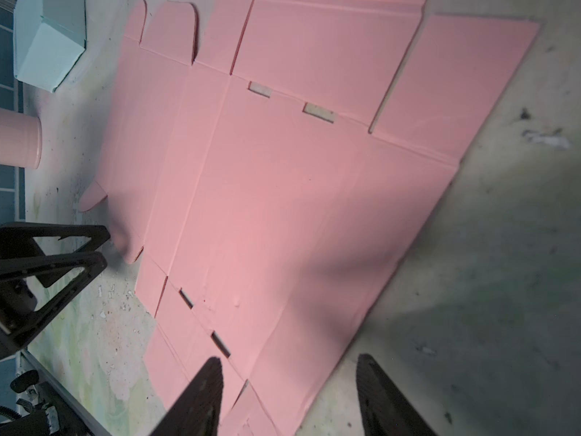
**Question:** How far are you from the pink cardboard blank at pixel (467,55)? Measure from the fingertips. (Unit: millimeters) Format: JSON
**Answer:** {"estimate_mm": 128}

